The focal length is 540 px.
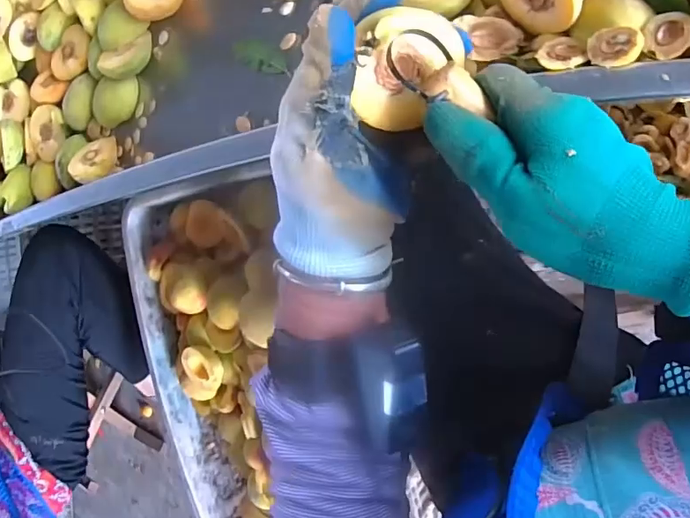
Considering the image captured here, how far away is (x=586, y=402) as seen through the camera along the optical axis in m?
0.309

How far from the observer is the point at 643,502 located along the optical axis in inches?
7.52

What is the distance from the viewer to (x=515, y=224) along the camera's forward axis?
0.677 feet

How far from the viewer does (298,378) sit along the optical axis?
0.288 metres

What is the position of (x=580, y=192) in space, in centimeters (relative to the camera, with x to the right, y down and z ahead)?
(8.8, -2.6, 19.0)

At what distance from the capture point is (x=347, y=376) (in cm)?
27.1

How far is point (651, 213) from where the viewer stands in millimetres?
183

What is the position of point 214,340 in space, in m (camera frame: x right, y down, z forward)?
(-0.170, 0.099, 0.672)

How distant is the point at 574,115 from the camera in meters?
0.199

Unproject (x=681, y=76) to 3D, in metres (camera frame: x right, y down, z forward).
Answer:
(0.180, -0.106, 0.246)

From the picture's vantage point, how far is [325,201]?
0.235 meters

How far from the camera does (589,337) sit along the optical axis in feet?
1.163
